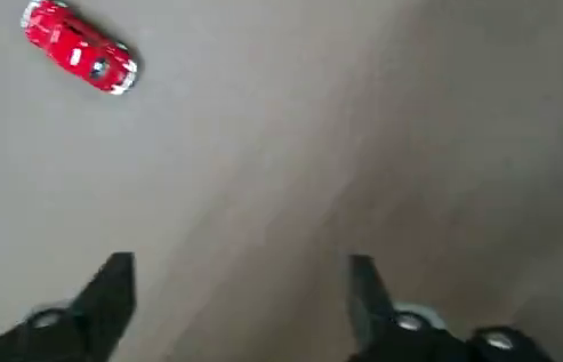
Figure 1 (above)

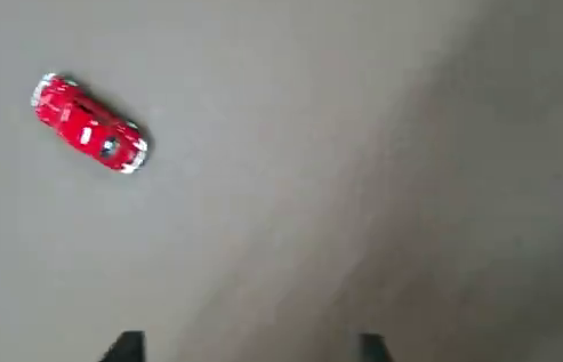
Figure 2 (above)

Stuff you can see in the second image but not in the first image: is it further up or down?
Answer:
Up
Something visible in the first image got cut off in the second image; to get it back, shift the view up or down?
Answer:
Down
